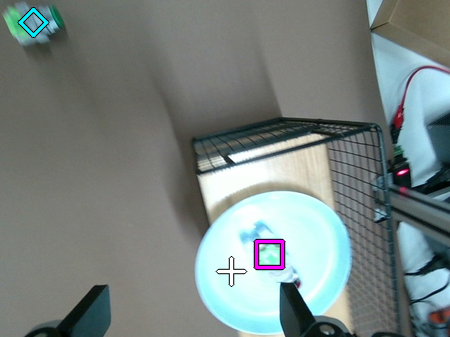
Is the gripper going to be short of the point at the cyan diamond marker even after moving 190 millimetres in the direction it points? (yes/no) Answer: yes
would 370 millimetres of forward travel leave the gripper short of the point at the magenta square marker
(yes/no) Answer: no
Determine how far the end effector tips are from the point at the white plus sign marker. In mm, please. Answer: 186 millimetres
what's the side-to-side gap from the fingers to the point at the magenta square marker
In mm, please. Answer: right by 71 millimetres
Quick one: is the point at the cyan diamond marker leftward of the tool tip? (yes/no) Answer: yes
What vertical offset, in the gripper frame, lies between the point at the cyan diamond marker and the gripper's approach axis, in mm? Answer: up by 257 millimetres
